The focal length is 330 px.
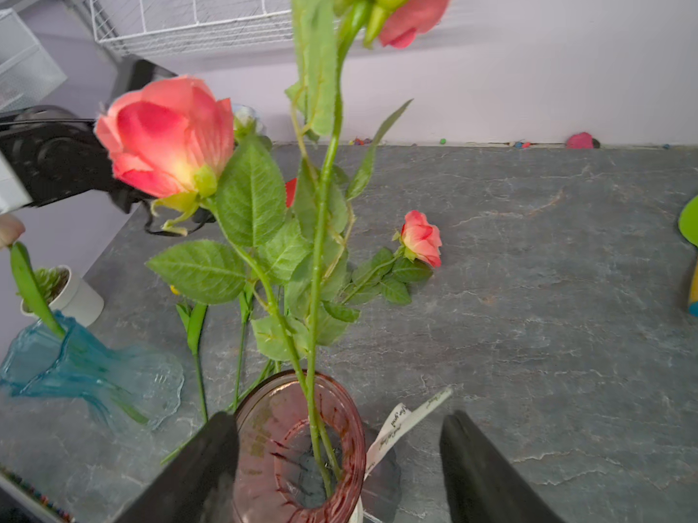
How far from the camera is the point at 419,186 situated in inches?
23.91

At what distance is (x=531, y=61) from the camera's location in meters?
0.497

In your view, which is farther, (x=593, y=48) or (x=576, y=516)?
(x=593, y=48)

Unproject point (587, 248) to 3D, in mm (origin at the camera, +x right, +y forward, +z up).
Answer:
(336, 474, 18)

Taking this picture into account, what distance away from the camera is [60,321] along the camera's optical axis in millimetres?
347

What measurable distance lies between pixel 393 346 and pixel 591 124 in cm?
47.0

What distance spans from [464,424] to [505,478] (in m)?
0.019

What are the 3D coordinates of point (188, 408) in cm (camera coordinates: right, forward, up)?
(-23.3, 47.1, -19.8)

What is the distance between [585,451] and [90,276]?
2.844ft

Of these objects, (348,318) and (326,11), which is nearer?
(326,11)

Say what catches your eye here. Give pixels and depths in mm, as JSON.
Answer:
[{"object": "small coral rose", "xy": [421, 236], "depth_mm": 486}]

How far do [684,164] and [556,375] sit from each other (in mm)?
396

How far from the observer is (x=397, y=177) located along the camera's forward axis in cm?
63.3

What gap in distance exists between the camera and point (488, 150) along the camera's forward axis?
61.9cm

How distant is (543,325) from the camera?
0.431 meters

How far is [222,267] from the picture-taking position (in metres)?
0.201

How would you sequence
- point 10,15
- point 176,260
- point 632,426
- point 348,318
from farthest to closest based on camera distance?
point 10,15 → point 632,426 → point 348,318 → point 176,260

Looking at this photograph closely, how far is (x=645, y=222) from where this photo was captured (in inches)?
18.83
